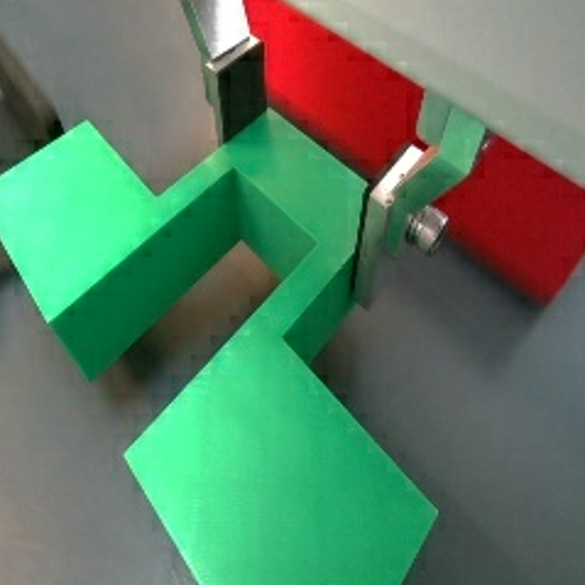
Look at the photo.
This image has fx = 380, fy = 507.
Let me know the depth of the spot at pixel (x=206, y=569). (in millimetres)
87 millimetres
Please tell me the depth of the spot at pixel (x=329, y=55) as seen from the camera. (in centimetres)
19.8 centimetres
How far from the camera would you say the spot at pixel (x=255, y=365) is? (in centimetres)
11.2 centimetres
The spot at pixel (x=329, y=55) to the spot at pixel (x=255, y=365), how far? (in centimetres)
14.2 centimetres
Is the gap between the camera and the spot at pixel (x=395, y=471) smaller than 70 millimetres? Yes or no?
No
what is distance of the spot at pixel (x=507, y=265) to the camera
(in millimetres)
176 millimetres
